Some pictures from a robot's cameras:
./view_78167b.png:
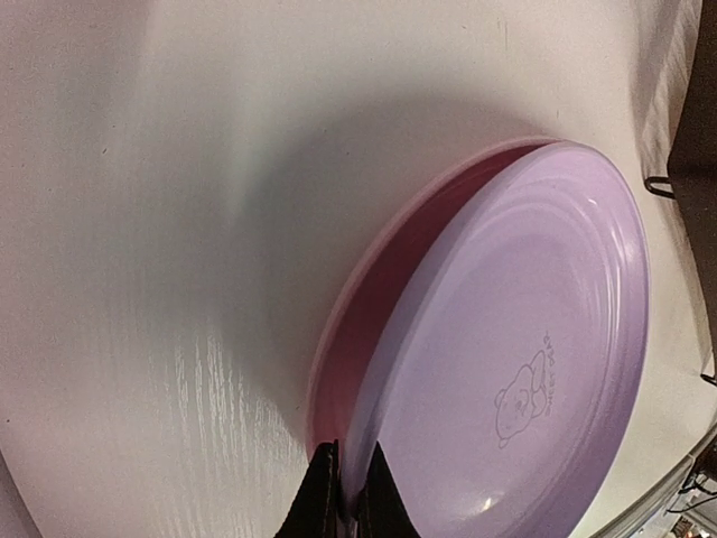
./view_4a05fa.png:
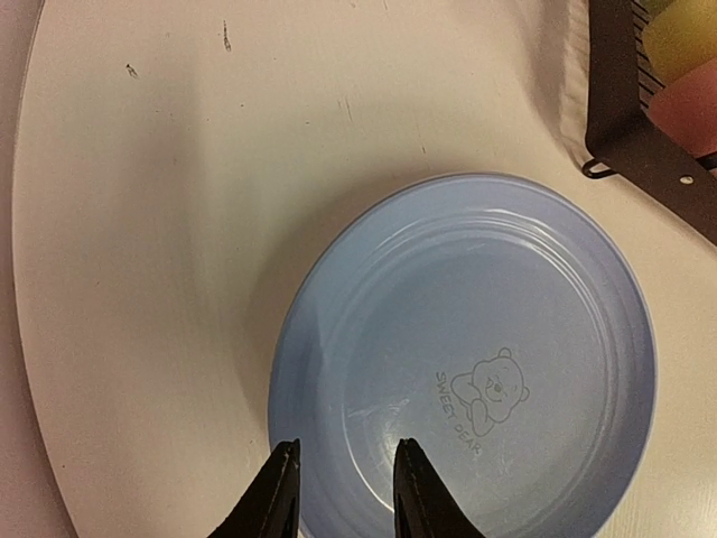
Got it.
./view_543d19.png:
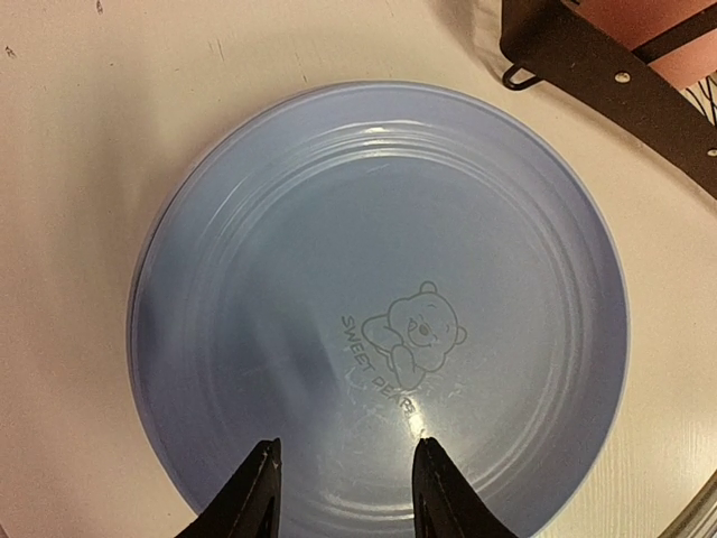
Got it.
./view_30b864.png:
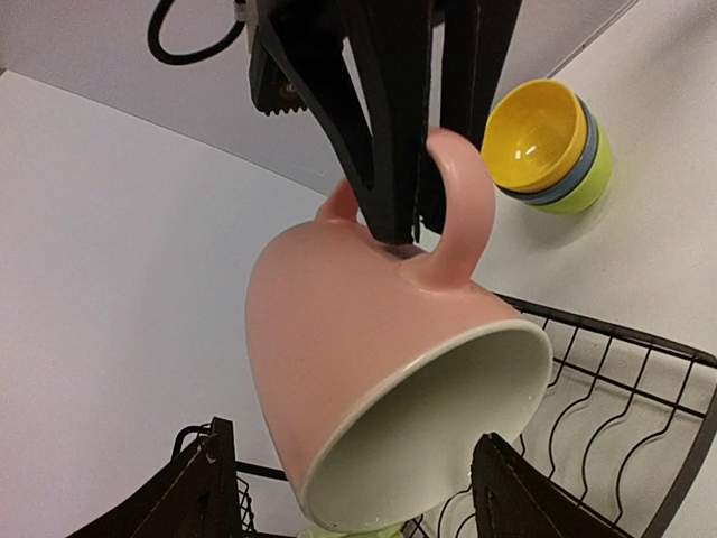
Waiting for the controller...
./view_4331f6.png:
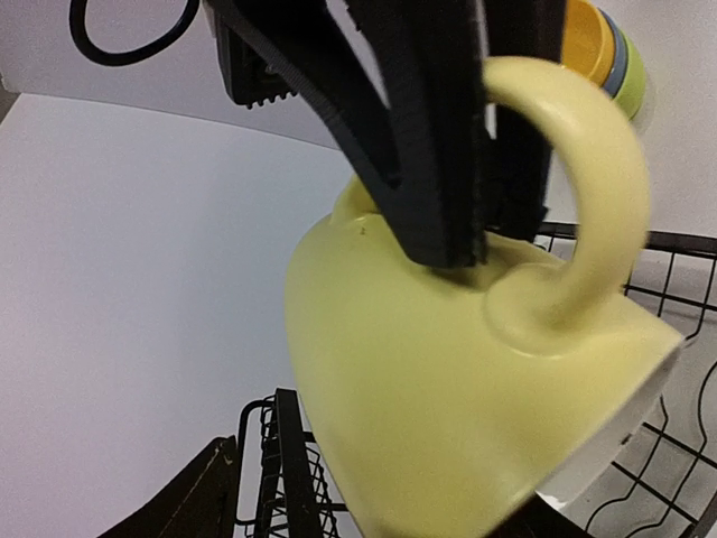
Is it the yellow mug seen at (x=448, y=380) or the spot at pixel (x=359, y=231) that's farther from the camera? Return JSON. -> {"answer": "spot at pixel (x=359, y=231)"}
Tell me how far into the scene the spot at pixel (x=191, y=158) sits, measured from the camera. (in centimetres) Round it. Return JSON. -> {"answer_cm": 64}
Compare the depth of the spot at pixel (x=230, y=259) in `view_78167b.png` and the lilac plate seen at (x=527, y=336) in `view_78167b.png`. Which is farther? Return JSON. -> {"answer": "lilac plate seen at (x=527, y=336) in `view_78167b.png`"}
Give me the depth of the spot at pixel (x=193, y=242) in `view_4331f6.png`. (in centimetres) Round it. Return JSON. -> {"answer_cm": 57}
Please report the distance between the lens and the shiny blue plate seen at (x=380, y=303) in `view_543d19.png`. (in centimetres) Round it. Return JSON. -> {"answer_cm": 15}
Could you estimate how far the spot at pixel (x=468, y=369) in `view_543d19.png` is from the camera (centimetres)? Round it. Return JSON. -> {"answer_cm": 15}
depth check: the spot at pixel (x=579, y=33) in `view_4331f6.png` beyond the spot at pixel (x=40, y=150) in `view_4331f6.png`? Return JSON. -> {"answer": false}
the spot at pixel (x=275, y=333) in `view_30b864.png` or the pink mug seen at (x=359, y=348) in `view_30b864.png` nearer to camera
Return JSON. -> {"answer": "pink mug seen at (x=359, y=348) in `view_30b864.png`"}
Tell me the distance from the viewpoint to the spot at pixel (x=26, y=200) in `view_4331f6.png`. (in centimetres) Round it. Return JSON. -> {"answer_cm": 50}
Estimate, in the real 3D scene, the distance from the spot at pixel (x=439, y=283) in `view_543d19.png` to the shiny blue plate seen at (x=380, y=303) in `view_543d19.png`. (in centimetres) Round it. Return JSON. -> {"answer_cm": 3}
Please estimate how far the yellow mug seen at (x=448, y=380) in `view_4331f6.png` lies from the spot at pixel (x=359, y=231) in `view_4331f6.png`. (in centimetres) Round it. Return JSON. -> {"answer_cm": 5}
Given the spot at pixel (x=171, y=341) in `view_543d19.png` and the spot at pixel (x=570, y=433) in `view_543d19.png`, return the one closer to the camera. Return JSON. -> {"answer": "spot at pixel (x=171, y=341) in `view_543d19.png`"}
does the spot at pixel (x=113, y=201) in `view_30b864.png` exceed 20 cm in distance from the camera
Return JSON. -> {"answer": true}
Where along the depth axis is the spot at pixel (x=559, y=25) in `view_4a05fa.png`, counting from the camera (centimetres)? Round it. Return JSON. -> {"answer_cm": 22}
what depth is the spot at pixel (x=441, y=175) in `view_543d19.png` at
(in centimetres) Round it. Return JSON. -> {"answer_cm": 15}
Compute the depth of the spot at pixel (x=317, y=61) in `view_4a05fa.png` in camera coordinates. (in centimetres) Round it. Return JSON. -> {"answer_cm": 20}
